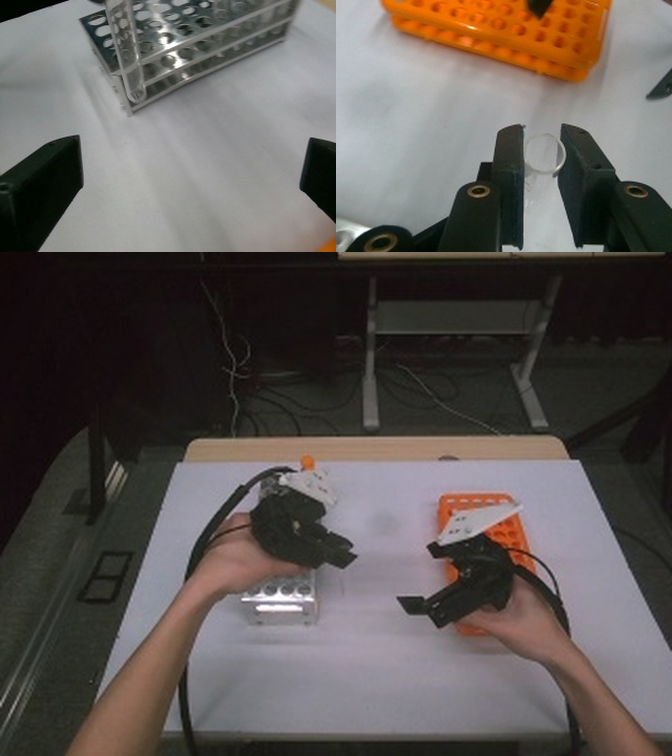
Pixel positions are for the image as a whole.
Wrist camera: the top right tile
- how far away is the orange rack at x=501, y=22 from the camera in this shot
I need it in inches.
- Roughly 11.6 inches.
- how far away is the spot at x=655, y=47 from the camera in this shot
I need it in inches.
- Roughly 13.7 inches.
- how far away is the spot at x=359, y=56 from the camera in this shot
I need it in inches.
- Roughly 12.7 inches.
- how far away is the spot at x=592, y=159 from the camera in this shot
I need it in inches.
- Roughly 3.1 inches.
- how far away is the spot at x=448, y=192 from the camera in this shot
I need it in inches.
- Roughly 10.2 inches.
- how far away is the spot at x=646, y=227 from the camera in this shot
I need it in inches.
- Roughly 2.2 inches.
